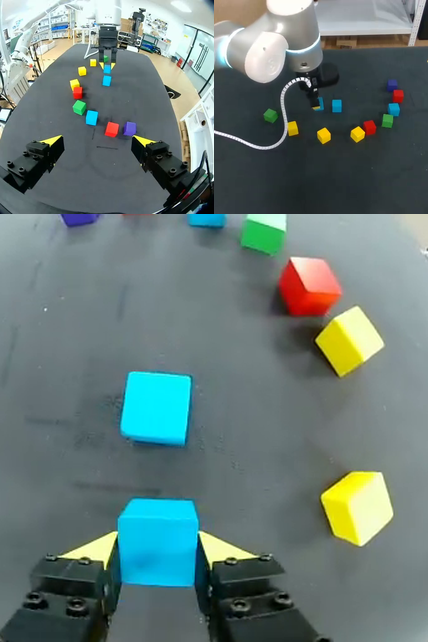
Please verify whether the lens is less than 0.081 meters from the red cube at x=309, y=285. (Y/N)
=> N
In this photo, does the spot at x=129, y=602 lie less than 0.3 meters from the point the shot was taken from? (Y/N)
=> Y
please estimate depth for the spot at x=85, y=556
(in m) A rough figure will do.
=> 0.07 meters
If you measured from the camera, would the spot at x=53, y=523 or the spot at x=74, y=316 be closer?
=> the spot at x=53, y=523
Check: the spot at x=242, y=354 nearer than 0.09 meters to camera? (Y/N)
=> N
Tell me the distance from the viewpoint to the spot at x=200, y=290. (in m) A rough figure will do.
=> 0.16 meters
